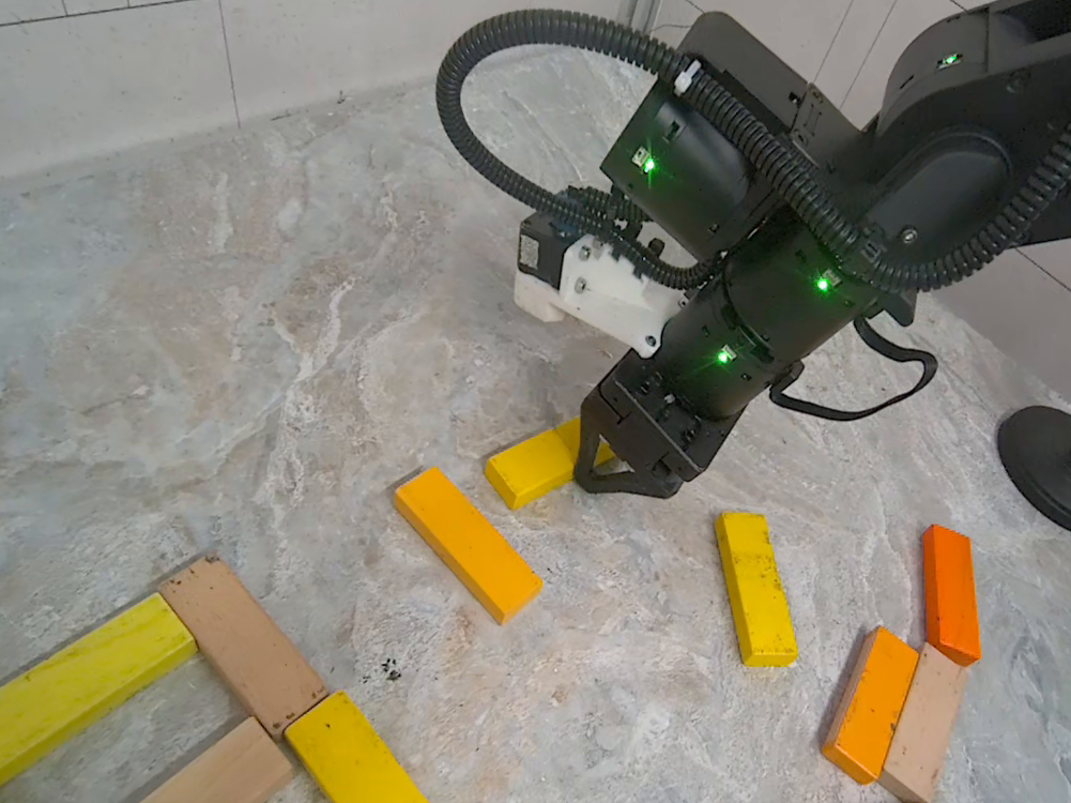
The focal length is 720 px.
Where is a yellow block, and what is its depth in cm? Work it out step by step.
Pixel: (39, 711)
Edge pixels: (45, 660), (86, 725)
Size in the image = √((86 - 45)² + (725 - 660)²) = 77 px
True size ≈ 3.2 cm
Distance = focal length × true size / size in the image = 720 × 3.2 / 77 = 29.9 cm
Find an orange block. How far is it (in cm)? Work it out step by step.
Pixel: (881, 676)
Edge pixels: (846, 772), (897, 638)
Size in the image = √((897 - 846)² + (772 - 638)²) = 143 px
True size ≈ 8.4 cm
Distance = focal length × true size / size in the image = 720 × 8.4 / 143 = 42.3 cm
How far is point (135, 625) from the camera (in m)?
0.317
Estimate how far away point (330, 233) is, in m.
0.493
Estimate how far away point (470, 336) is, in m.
0.478
